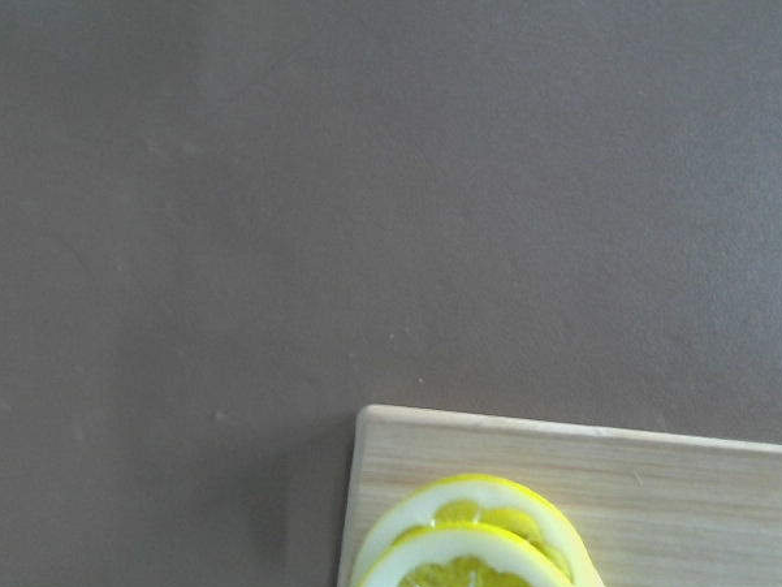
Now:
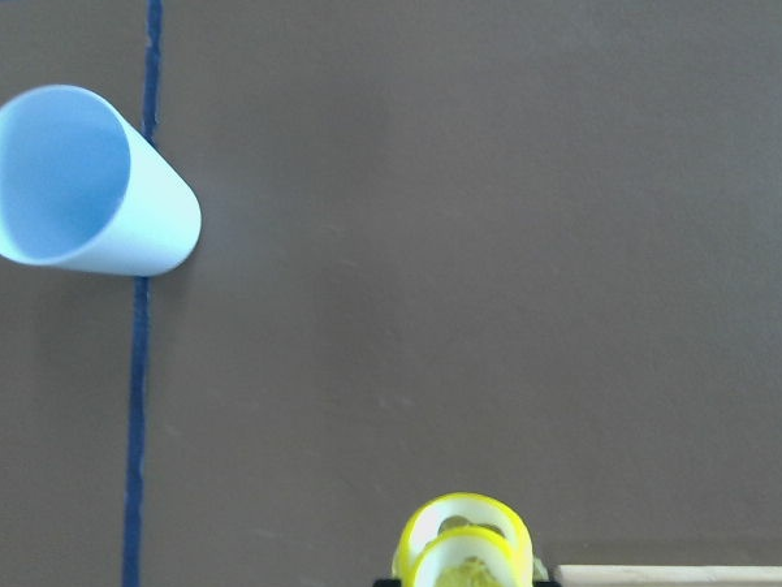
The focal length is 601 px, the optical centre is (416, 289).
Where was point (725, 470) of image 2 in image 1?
[648, 292]
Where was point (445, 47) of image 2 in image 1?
out of view
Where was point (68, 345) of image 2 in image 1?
out of view
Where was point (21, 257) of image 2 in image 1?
out of view
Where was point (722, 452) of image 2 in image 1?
[647, 266]
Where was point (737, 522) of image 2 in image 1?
[655, 369]
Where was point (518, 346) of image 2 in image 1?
[371, 89]
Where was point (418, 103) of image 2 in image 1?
out of view
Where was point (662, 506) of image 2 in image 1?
[548, 336]
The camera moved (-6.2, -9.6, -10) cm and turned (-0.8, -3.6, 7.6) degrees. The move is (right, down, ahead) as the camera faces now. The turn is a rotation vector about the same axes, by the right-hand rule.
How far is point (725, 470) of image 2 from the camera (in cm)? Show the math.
Match in image 1: (648, 292)
Lens distortion: small
Corrected for the turn = (648, 292) rotated by (0.8, 3.6, -7.6) degrees = (690, 250)
Parallax in y = 250 - 470 = -220 px
Pixels from centre = 250 - 289 = -39 px
Depth = (focal length · move down - pixels from centre · move ahead) / parallax = (601 · (-9.6) - (-39) · (-10)) / (-220) = (-5769.6 - 390) / (-220) = -6159.6 / (-220) = 28.0 cm
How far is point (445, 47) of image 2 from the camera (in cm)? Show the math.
Match in image 1: out of view, so can't triangulate
Depth by eye ≈ 32.7 cm
